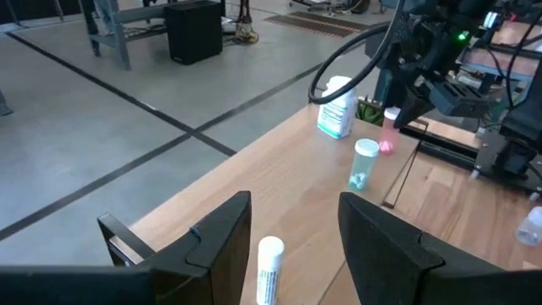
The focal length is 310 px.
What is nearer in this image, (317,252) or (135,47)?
(317,252)

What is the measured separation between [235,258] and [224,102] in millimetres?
2526

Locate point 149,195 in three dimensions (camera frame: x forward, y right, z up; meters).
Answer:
(1.654, -0.648, -0.228)

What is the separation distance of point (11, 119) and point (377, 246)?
2.810m

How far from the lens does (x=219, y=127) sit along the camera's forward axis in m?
2.233

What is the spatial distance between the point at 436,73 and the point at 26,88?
3.146 m

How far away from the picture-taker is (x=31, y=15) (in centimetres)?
361.4

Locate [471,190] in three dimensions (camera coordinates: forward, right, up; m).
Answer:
(0.612, 0.400, -0.075)

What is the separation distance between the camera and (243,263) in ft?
0.291

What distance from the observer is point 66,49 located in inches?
130.72

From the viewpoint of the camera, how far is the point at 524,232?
0.506m

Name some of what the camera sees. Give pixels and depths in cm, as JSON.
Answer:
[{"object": "teal bottle", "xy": [363, 163], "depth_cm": 35.7}, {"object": "slim white bottle", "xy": [270, 270], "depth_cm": 22.4}]

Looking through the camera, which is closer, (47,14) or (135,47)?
(135,47)

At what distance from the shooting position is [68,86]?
2624mm

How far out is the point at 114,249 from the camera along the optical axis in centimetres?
28.8

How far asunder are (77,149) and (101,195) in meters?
0.507

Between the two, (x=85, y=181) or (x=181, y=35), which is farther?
(x=181, y=35)

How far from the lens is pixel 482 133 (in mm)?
751
